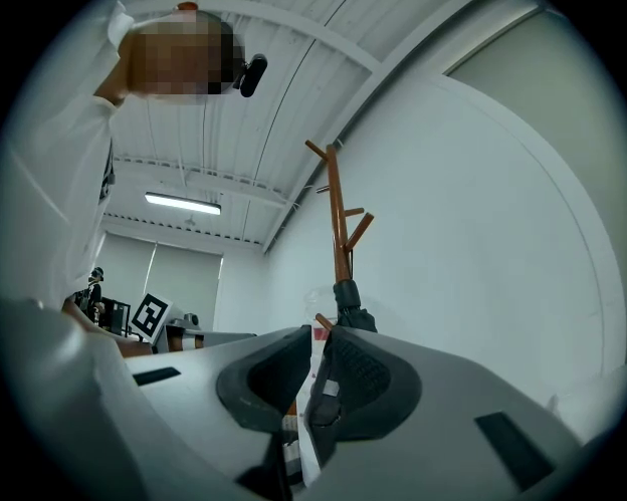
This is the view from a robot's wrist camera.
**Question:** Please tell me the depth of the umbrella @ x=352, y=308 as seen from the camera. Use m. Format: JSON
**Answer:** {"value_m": 0.22}

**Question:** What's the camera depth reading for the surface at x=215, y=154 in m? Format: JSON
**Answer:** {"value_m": 1.51}

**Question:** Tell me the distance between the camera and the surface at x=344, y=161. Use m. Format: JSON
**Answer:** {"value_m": 1.30}

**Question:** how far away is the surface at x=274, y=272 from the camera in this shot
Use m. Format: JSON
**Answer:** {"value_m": 2.83}

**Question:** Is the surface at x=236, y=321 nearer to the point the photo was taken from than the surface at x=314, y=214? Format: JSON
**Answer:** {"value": false}

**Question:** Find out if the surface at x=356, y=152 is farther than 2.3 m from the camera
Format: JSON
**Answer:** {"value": false}

